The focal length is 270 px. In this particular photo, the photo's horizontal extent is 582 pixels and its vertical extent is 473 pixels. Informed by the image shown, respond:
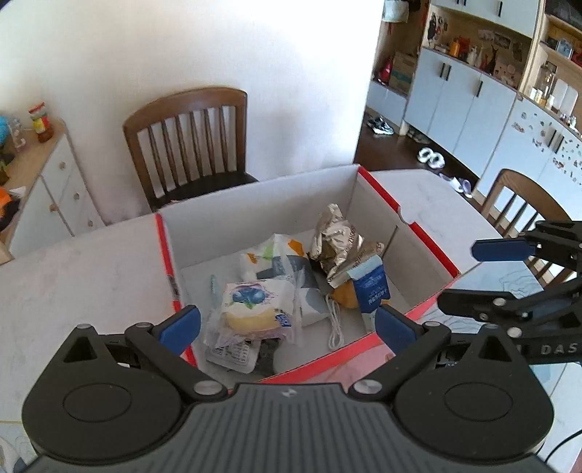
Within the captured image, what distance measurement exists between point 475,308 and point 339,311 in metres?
0.212

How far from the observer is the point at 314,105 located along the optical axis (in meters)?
1.091

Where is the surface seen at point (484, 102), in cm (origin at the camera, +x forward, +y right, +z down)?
(145.9, 149.1, -106.8)

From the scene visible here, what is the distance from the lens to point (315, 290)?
31.7 cm

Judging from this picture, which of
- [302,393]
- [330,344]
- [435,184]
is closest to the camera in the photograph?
[302,393]

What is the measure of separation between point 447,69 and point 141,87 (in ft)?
7.330

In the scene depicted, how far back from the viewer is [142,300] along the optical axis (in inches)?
12.89

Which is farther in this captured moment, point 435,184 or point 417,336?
point 435,184

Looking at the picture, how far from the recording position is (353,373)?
28.8 centimetres

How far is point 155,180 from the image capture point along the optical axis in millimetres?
939

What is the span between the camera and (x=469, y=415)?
0.134ft

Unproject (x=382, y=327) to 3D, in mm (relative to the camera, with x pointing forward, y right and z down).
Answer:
(127, 47, 43)

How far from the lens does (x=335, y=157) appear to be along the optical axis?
1.367 meters

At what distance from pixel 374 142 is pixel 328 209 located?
2.275 metres

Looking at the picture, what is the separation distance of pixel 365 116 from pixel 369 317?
2.854m

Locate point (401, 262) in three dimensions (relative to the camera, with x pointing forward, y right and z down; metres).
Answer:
(0.345, 0.152, 0.027)

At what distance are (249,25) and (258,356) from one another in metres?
0.999

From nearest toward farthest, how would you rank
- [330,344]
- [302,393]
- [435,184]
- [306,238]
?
[302,393] < [330,344] < [306,238] < [435,184]

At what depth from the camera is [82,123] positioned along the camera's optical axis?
0.712 metres

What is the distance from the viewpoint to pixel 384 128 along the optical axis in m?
2.397

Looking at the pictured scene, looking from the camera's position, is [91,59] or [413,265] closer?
[413,265]

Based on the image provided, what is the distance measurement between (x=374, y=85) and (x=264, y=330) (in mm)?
2996

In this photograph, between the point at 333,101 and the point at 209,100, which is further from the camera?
the point at 333,101
